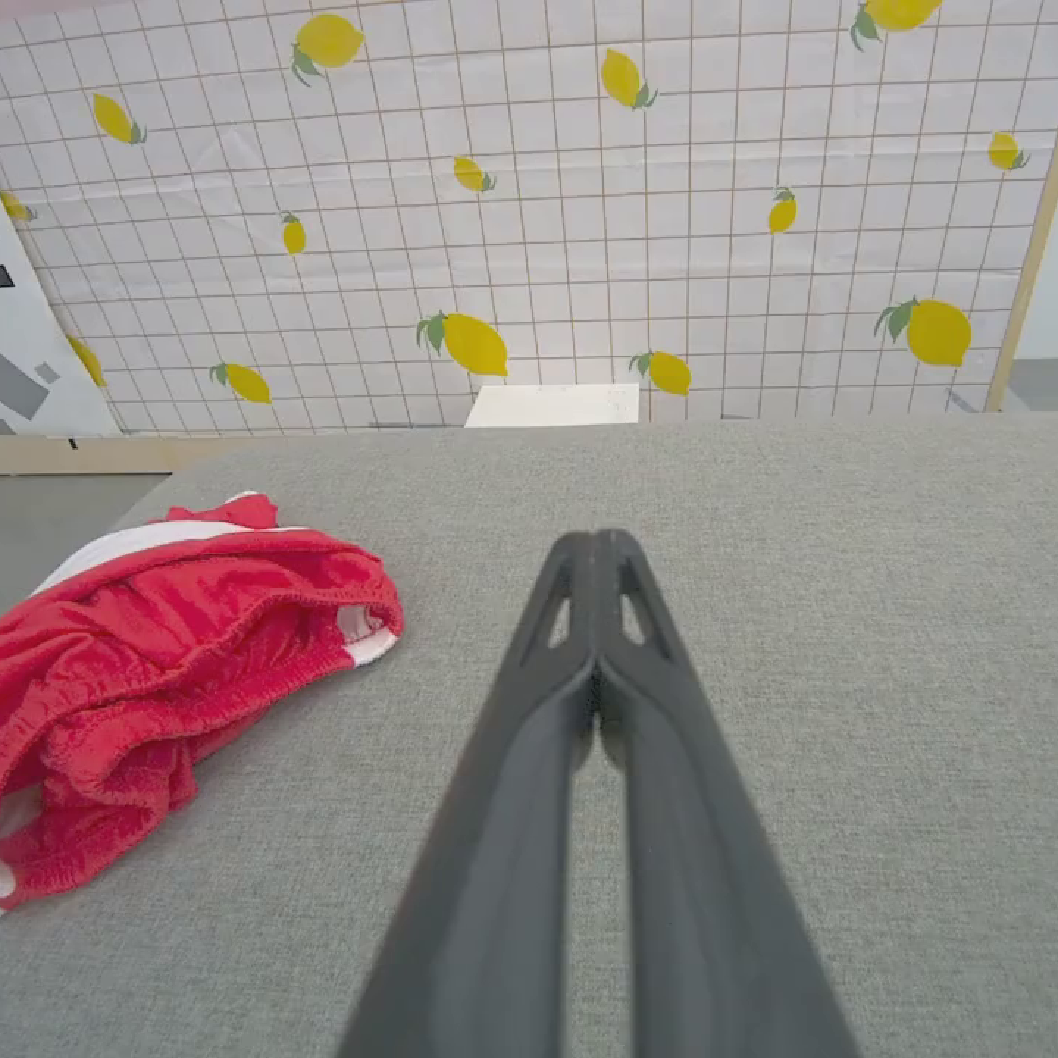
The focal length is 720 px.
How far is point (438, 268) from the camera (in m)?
0.907
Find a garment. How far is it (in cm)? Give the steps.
Location: (209, 607)
Edges: (29, 598), (186, 803)
Span in the image = √((186 - 29)² + (803 - 598)²) = 258 px
Physical span ≈ 9.3 cm
Depth = focal length × physical span / span in the image = 720 × 9.3 / 258 = 26.0 cm
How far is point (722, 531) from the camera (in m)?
0.354
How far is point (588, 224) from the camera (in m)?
0.858
